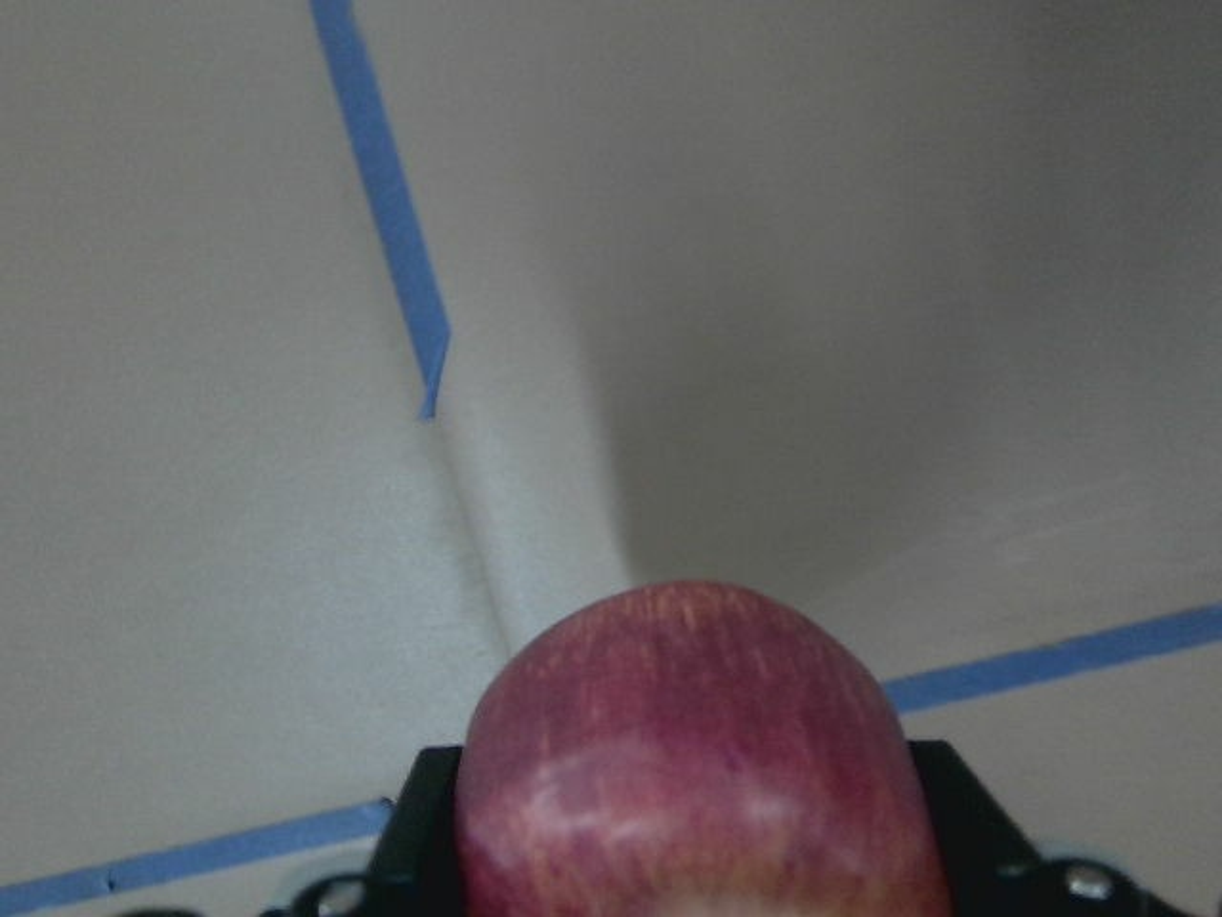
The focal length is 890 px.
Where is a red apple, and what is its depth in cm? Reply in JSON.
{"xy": [684, 753], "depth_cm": 12.3}
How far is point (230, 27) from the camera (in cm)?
20.0
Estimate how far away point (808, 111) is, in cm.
19.5
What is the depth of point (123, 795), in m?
0.244
